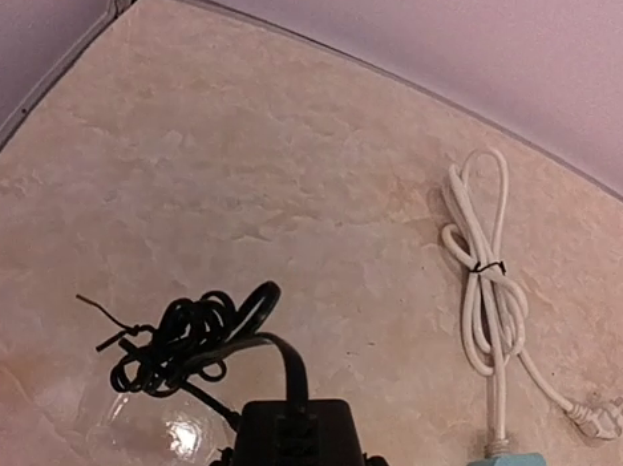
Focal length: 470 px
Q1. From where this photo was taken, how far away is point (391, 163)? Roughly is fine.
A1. 41 cm

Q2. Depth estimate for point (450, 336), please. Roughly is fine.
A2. 33 cm

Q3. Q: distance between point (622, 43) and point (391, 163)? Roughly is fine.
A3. 32 cm

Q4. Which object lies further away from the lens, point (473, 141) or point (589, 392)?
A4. point (473, 141)

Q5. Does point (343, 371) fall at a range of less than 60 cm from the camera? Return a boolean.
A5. true

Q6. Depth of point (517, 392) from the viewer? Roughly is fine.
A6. 32 cm

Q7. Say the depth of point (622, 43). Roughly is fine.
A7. 41 cm

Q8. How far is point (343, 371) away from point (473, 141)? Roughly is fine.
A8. 30 cm

